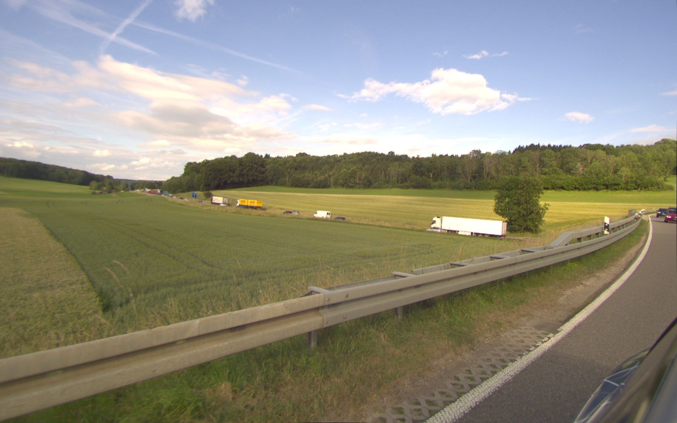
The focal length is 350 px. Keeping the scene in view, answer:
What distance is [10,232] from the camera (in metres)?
40.8

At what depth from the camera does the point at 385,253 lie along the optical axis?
42.2m

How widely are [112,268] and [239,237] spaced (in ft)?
83.2

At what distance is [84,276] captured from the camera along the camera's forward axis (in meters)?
25.3

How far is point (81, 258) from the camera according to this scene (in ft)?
96.8

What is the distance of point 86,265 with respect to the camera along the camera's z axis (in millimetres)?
26860

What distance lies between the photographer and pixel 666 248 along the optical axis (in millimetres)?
13178

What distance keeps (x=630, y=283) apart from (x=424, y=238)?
55172mm

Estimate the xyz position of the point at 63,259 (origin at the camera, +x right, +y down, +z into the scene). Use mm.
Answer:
(-23337, 4341, 30252)

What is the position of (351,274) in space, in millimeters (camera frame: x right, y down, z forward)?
(1398, 5224, 28197)

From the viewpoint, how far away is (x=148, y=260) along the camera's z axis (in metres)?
29.9

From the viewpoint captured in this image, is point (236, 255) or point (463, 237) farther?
point (463, 237)

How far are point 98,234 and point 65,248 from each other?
28.5 feet

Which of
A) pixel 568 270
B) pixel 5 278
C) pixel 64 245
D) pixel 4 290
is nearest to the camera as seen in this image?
pixel 568 270

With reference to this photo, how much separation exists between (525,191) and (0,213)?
110 metres

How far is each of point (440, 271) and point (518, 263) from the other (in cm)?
2838

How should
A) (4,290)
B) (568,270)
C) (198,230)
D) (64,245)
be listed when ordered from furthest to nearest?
1. (198,230)
2. (64,245)
3. (4,290)
4. (568,270)

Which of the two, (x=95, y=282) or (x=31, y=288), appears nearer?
(x=31, y=288)

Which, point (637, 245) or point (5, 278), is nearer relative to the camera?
point (637, 245)

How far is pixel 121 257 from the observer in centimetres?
3086

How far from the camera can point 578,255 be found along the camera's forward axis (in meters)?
8.39

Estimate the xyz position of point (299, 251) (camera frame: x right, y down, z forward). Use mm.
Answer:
(-4068, 4999, 40816)

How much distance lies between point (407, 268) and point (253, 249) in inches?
696
